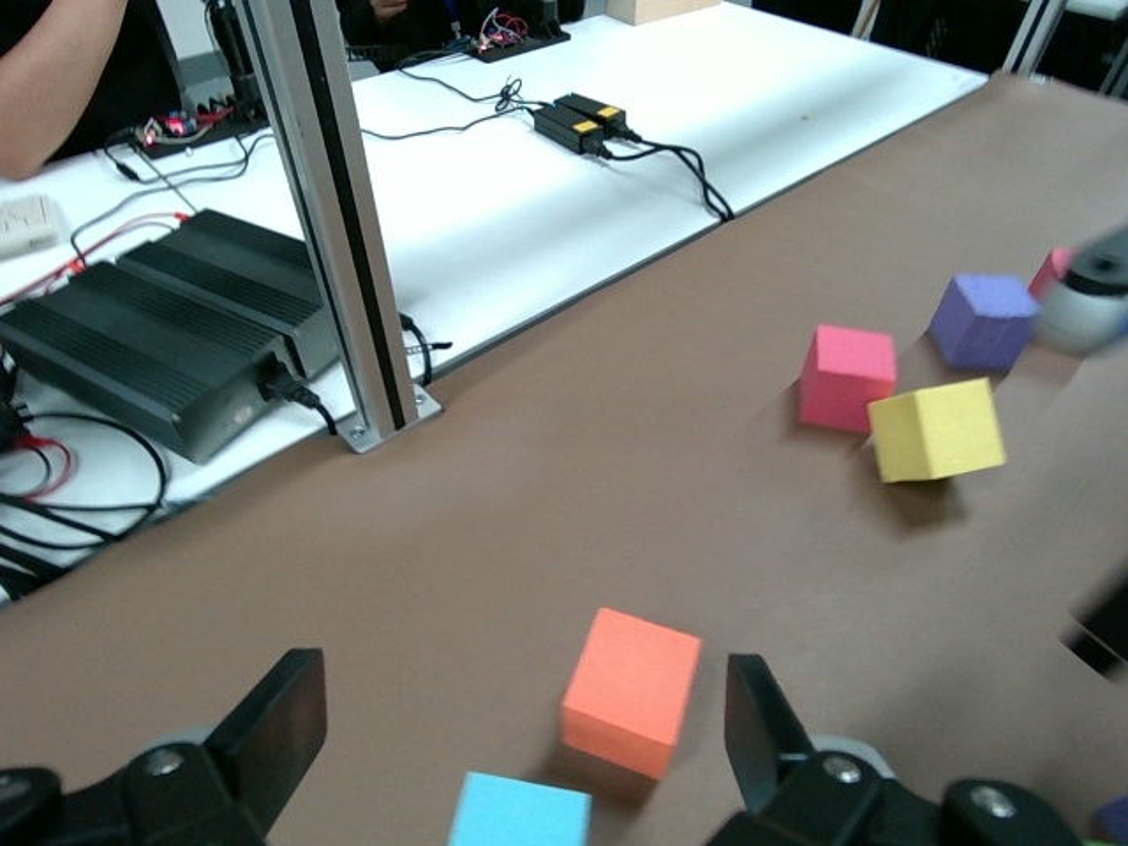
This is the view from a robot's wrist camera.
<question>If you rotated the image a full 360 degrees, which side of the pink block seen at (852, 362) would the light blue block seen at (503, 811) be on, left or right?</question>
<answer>left</answer>
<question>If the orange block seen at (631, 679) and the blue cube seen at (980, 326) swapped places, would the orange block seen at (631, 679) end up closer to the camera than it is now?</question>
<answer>no</answer>
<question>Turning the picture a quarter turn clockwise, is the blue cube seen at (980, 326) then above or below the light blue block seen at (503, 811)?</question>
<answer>below</answer>
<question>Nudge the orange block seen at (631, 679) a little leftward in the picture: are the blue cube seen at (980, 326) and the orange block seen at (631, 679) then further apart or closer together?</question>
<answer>further apart</answer>
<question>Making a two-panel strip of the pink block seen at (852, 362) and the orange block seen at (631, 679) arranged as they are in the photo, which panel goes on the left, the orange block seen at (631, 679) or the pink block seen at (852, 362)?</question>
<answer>the orange block</answer>
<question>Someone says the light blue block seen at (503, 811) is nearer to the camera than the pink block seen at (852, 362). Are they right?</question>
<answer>yes</answer>
